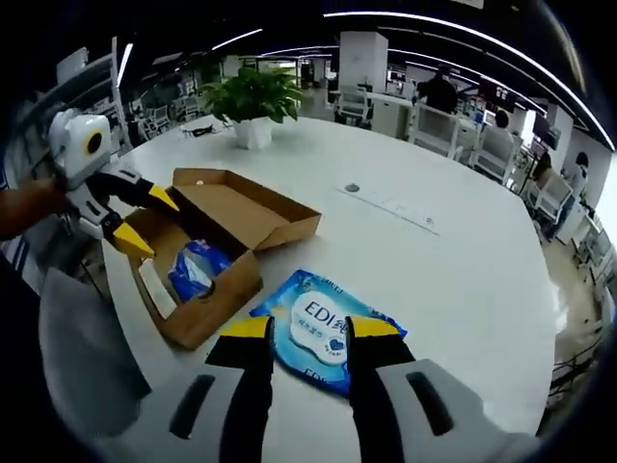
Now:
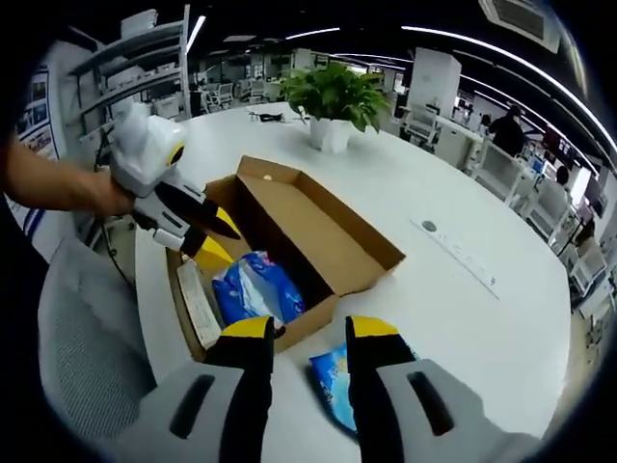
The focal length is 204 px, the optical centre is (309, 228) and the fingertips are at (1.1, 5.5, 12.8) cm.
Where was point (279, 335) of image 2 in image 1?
[211, 291]
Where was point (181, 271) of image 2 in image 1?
[142, 270]
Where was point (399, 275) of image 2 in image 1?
[323, 233]
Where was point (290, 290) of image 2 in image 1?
[223, 261]
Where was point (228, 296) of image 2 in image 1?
[179, 279]
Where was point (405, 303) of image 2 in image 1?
[332, 254]
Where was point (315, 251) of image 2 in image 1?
[236, 225]
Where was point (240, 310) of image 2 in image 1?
[187, 285]
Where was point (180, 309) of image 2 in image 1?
[144, 294]
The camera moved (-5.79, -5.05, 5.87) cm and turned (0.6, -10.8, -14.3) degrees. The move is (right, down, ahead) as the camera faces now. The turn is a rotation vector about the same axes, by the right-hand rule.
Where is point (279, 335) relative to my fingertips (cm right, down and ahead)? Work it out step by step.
In image 1: (211, 291)
Lens distortion: too large to triangulate
Depth ≈ 17.3 cm
Right of the camera ≈ -2.9 cm
Down from the camera ≈ 10.2 cm
Offset = (right, down, depth) - fingertips = (-2.9, 10.2, 17.3) - (1.1, 5.5, 12.8) = (-4.0, 4.7, 4.5) cm
Would closing now pinch that exact spot? no
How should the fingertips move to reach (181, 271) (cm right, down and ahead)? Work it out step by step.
In image 1: (142, 270)
Lens distortion: too large to triangulate
Depth ≈ 22.6 cm
Right of the camera ≈ -16.8 cm
Down from the camera ≈ 5.7 cm
Offset = (right, down, depth) - fingertips = (-16.8, 5.7, 22.6) - (1.1, 5.5, 12.8) = (-17.9, 0.2, 9.8) cm
Would closing now pinch that exact spot? no
